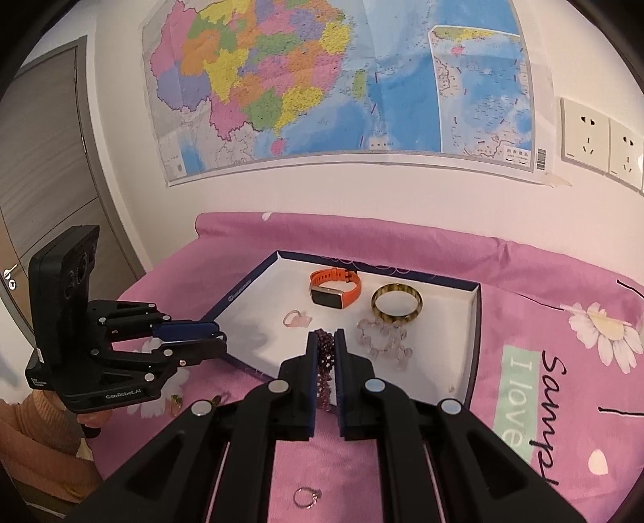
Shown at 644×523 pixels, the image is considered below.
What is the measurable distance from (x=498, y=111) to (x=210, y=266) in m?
0.543

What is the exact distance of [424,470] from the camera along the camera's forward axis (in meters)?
0.042

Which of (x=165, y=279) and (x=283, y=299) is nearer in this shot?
(x=283, y=299)

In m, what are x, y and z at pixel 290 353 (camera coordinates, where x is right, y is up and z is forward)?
(-0.036, -0.081, 0.257)

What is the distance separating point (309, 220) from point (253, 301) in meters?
0.188

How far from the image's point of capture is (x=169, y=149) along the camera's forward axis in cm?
55.3

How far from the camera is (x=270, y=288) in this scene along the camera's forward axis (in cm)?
35.5

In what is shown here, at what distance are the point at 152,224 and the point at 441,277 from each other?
1.162 meters

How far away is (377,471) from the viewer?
0.478 feet

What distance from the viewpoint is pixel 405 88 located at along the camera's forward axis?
0.242 meters

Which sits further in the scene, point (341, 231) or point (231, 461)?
point (341, 231)

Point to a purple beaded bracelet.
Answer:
[324,362]

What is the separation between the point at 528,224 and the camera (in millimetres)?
256

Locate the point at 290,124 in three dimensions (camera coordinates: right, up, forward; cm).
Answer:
(-5.6, 26.2, 35.6)

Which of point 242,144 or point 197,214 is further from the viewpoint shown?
point 197,214

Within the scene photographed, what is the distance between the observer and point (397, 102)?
0.260m

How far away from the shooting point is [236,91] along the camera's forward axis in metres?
0.353

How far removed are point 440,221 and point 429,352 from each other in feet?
0.671
